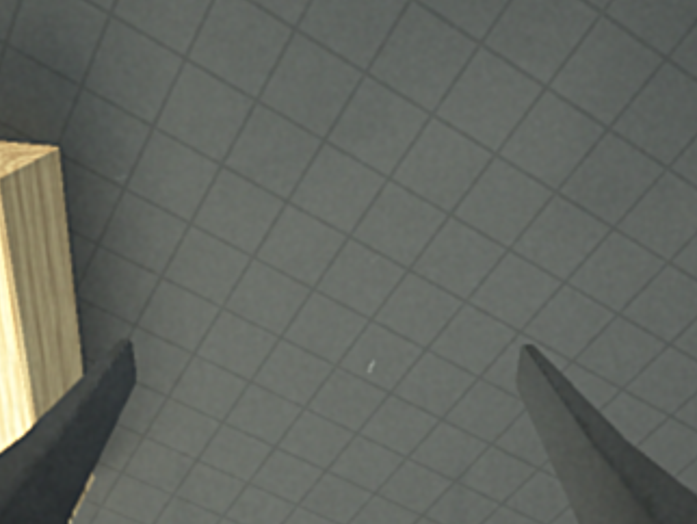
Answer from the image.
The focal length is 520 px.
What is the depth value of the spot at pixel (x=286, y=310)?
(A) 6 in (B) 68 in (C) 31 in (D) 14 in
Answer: (A)
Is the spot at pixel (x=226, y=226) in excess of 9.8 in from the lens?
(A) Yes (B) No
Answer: (B)
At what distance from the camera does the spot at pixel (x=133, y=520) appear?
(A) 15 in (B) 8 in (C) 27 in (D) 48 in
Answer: (B)
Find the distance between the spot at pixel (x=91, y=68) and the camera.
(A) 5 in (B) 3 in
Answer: (A)
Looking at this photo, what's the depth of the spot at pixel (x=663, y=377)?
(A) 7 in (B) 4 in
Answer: (A)
